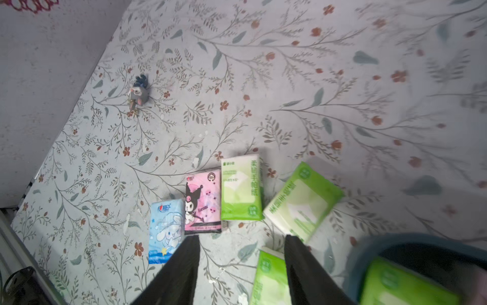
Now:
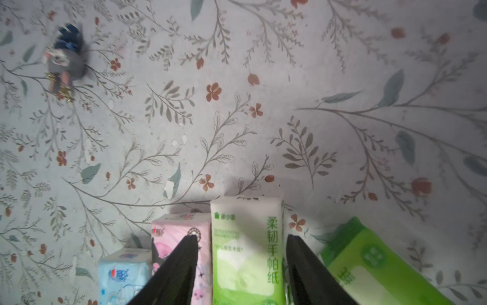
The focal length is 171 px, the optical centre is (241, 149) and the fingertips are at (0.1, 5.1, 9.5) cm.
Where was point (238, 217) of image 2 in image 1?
[235, 162]
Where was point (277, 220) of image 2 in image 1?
[256, 162]
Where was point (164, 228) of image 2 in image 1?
[194, 175]
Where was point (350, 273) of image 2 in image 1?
[293, 184]
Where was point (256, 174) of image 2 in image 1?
[248, 148]
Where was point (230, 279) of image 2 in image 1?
[231, 197]
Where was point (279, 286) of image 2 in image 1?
[258, 197]
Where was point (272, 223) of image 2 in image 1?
[253, 163]
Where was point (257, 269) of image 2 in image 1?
[245, 189]
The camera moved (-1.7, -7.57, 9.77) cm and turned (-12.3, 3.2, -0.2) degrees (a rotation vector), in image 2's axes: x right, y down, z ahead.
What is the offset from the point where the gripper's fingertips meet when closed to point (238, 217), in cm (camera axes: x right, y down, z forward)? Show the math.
In image 1: (235, 162)
Lens distortion: small
With the camera's turn undone = (235, 162) rotated by (12.3, -3.2, 0.2) degrees = (225, 125)
Shift in y = 125 - 217 = -92 px
Pixels from centre = 125 - 149 = -24 px
Depth = (focal length * move down - pixels from centre * move ahead) / shift = (171 * (-7.57) - (-24) * 9.77) / (-92) = (-1294.47 - (-234.48)) / (-92) = -1059.99 / (-92) = 11.5 cm
Right of the camera ≈ -0.2 cm
Down from the camera ≈ 4.3 cm
From the fingertips = (right, down, depth) - fingertips = (-0.2, 4.3, 11.5) - (0.1, 5.1, 9.5) = (-0.3, -0.8, 2.0) cm
Between the fingers? no
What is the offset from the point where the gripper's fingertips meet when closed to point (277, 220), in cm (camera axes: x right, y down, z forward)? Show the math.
In image 1: (256, 162)
Lens distortion: small
With the camera's turn undone = (256, 162) rotated by (12.3, -3.2, 0.2) degrees = (246, 125)
Shift in y = 125 - 220 = -95 px
Pixels from centre = 125 - 149 = -24 px
Depth = (focal length * move down - pixels from centre * move ahead) / shift = (171 * (-7.57) - (-24) * 9.77) / (-95) = (-1294.47 - (-234.48)) / (-95) = -1059.99 / (-95) = 11.2 cm
Right of the camera ≈ 2.4 cm
Down from the camera ≈ 4.3 cm
From the fingertips = (right, down, depth) - fingertips = (2.4, 4.3, 11.2) - (0.1, 5.1, 9.5) = (2.3, -0.8, 1.7) cm
Between the fingers? no
